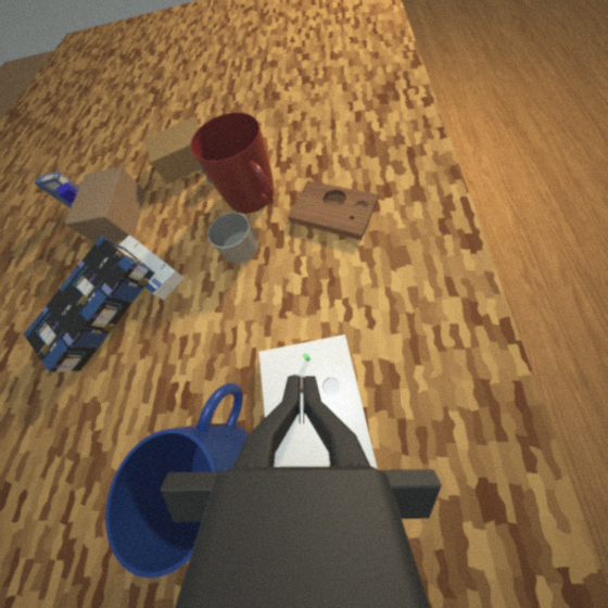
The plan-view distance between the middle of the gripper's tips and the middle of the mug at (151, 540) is 12.5 cm.
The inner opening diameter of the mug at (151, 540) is 7.7 cm.
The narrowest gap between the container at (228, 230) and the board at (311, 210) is 5.5 cm.
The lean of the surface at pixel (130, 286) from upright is 0°.
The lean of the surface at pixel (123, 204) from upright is 0°.
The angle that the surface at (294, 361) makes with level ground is 0°.
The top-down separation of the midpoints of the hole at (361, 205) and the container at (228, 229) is 18.7 cm.
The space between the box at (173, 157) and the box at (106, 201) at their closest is 4.3 cm.
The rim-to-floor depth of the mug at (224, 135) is 9.3 cm.
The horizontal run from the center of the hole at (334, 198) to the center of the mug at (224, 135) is 14.4 cm.
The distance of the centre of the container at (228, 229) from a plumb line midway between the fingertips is 23.3 cm.
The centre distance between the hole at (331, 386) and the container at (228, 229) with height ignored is 23.8 cm.
